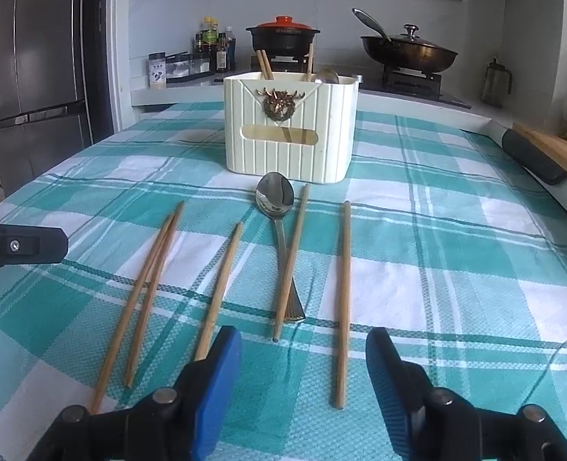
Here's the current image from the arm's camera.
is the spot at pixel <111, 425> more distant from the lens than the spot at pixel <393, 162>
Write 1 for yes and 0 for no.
0
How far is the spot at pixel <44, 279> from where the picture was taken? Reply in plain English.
0.237 meters.
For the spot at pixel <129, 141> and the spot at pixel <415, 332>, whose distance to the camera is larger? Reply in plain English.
The spot at pixel <129, 141> is further.
